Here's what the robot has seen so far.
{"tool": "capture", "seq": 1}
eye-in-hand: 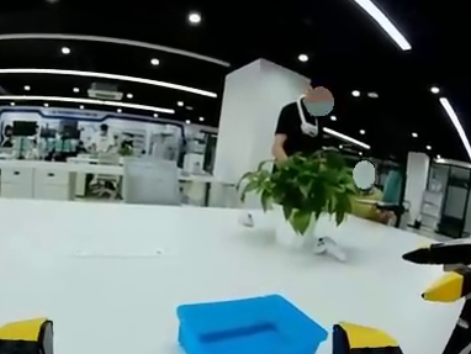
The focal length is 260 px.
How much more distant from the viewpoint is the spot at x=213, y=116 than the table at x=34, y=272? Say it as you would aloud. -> Four hundred eighty centimetres
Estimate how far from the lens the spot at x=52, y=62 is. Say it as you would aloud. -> Three hundred fifty-five centimetres
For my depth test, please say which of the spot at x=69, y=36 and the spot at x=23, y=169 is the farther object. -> The spot at x=69, y=36
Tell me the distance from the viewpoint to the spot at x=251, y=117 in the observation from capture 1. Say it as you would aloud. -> Three hundred twenty-three centimetres
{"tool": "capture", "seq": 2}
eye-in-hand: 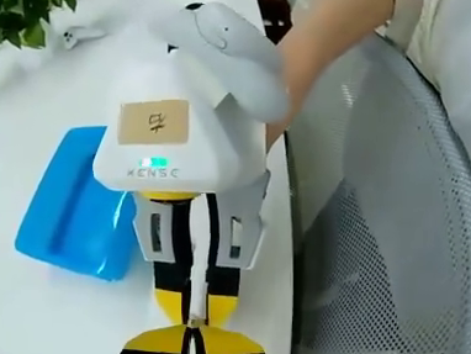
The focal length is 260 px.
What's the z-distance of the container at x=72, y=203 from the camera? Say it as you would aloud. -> Twenty-seven centimetres
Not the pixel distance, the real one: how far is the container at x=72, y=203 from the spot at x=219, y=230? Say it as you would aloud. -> Twenty-two centimetres
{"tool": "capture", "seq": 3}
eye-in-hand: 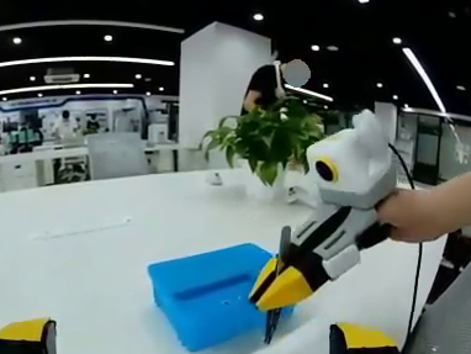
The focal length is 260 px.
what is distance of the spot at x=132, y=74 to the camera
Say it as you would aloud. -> Four hundred fifty-seven centimetres
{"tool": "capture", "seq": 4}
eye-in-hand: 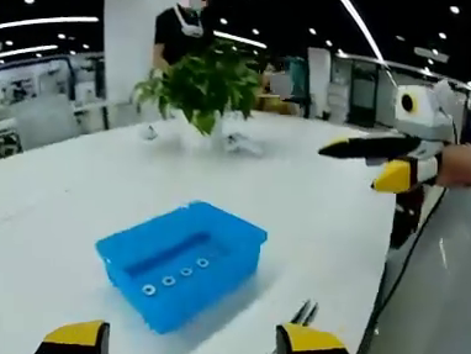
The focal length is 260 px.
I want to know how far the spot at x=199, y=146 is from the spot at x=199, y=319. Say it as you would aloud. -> Sixty-seven centimetres
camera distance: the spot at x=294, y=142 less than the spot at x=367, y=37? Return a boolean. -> True
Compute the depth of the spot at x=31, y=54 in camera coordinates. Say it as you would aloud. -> Three hundred twenty centimetres
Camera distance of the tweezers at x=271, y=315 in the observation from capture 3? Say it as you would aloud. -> Twenty-one centimetres
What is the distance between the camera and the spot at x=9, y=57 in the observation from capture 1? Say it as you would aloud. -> Two hundred eighty-nine centimetres
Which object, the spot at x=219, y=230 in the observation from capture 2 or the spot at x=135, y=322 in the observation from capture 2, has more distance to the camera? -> The spot at x=135, y=322 in the observation from capture 2
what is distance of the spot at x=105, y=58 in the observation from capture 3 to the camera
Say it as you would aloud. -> Four hundred five centimetres
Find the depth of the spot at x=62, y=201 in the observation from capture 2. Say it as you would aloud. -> Twenty-six centimetres
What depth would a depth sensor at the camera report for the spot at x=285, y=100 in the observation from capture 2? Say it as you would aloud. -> Eight centimetres
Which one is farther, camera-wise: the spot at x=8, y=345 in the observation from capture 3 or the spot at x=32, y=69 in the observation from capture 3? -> The spot at x=32, y=69 in the observation from capture 3
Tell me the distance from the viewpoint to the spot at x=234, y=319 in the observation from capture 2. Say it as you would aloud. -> Twenty-one centimetres
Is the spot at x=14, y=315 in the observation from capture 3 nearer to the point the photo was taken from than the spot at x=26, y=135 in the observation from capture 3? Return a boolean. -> True
